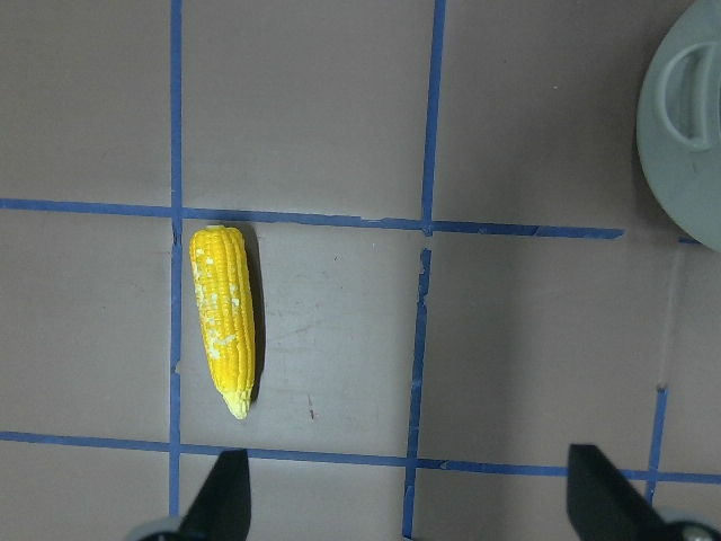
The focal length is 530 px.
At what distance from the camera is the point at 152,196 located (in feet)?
1.61

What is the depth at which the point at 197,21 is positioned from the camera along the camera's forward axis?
0.46 meters

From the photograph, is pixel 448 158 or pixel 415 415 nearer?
pixel 448 158

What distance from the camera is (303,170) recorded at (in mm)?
484

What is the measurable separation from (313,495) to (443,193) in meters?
0.33

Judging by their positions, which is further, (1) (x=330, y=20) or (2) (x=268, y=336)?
(2) (x=268, y=336)

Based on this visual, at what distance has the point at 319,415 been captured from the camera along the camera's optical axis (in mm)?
519

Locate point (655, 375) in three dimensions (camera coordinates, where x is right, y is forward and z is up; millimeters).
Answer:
(274, 505, -102)

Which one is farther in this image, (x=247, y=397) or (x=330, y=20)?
(x=247, y=397)

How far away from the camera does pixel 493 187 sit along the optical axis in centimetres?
48.2

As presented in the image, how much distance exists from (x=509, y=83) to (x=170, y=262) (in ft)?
1.16

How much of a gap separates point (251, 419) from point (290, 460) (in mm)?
56

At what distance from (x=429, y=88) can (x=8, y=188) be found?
0.40 metres

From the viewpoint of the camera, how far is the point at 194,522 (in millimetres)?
114

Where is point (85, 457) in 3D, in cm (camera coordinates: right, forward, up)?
(-28.8, 53.2, -19.0)

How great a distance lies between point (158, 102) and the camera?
0.48 meters

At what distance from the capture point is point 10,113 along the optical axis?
481 mm

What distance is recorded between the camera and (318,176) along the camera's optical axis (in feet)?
1.59

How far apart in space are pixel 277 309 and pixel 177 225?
0.12 metres

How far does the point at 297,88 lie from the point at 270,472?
372 millimetres

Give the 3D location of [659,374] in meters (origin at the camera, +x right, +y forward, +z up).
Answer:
(0.278, 0.504, -0.101)
